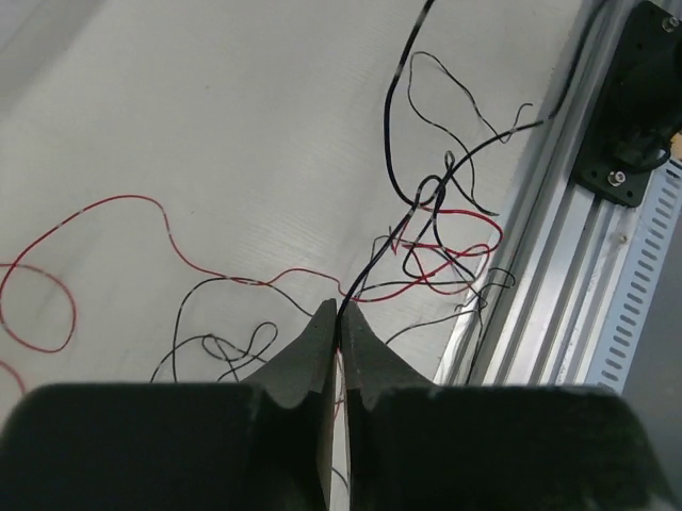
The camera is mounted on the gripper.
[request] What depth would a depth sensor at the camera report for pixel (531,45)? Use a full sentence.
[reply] Pixel (531,45) has a depth from the camera of 38.0 centimetres.
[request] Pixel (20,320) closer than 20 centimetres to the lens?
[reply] No.
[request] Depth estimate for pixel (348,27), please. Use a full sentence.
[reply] Pixel (348,27) appears at a camera distance of 34.7 centimetres.
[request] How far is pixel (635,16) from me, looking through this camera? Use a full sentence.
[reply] In camera coordinates, pixel (635,16) has a depth of 39.3 centimetres.
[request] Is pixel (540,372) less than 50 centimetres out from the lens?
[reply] Yes.
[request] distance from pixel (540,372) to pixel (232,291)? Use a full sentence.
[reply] The actual distance between pixel (540,372) and pixel (232,291) is close to 26.4 centimetres.
